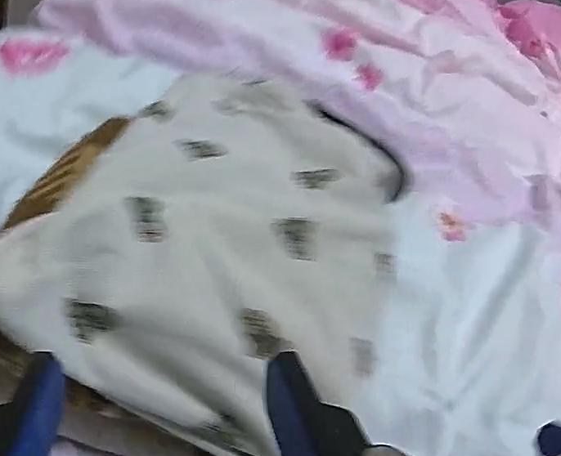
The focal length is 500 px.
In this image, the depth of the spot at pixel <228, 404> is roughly 7.8 inches.
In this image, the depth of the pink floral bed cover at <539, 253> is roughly 17.2 inches.
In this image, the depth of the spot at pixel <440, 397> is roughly 13.3 inches.
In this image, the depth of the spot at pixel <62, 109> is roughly 13.7 inches.
